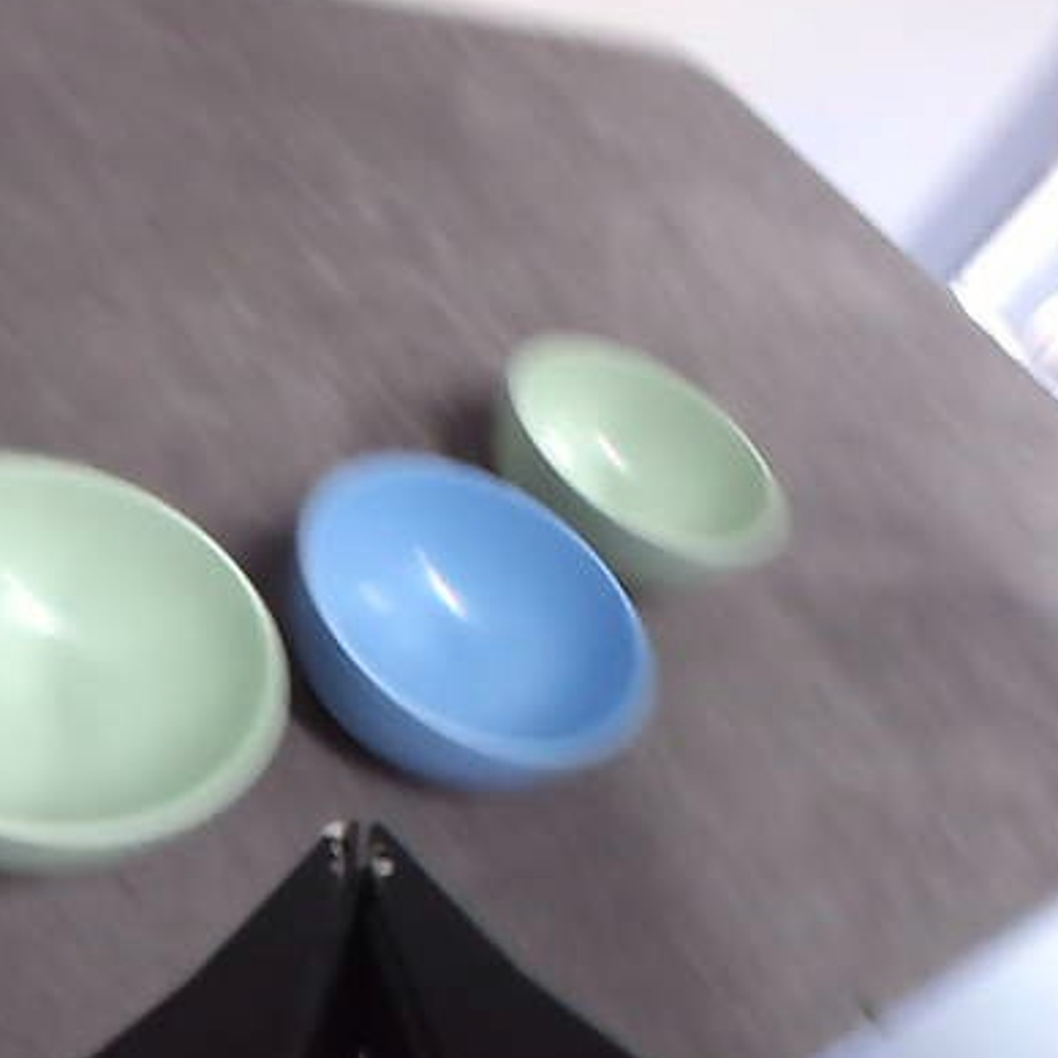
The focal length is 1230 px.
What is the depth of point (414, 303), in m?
0.66
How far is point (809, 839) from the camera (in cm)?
51.0
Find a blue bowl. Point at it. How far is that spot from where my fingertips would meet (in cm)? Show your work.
Where the fingertips would meet: pixel (356, 868), depth ~ 13.3 cm
Blue bowl: pixel (469, 618), depth ~ 49.6 cm
Forward = object depth - fingertip depth = 49.6 - 13.3 = 36.3 cm
Right of the fingertips ~ 4.5 cm
Down from the fingertips ~ -2.7 cm
Straight-line distance = sqrt(forward**2 + right**2 + down**2) = sqrt(36.3**2 + 4.5**2 + (-2.7)**2) = 36.7 cm
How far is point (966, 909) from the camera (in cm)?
52.1
